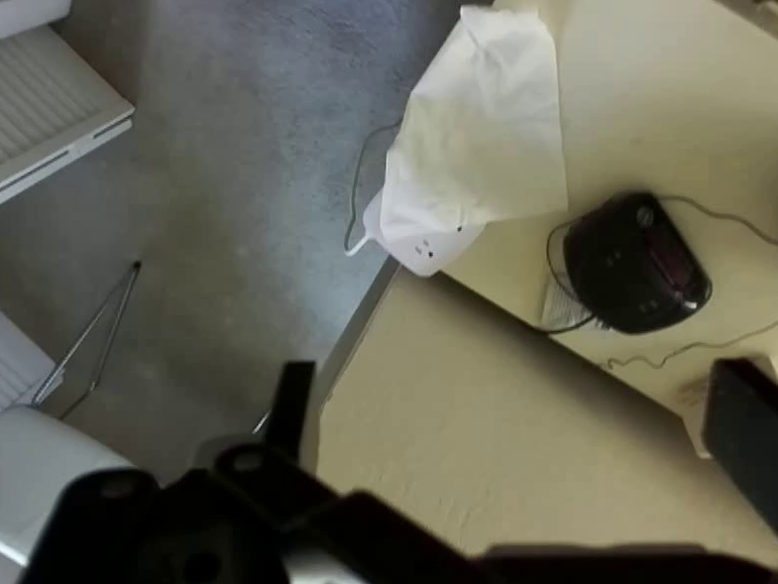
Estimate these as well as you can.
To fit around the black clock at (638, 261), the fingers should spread 109 millimetres.
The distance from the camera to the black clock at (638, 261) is 655 millimetres.
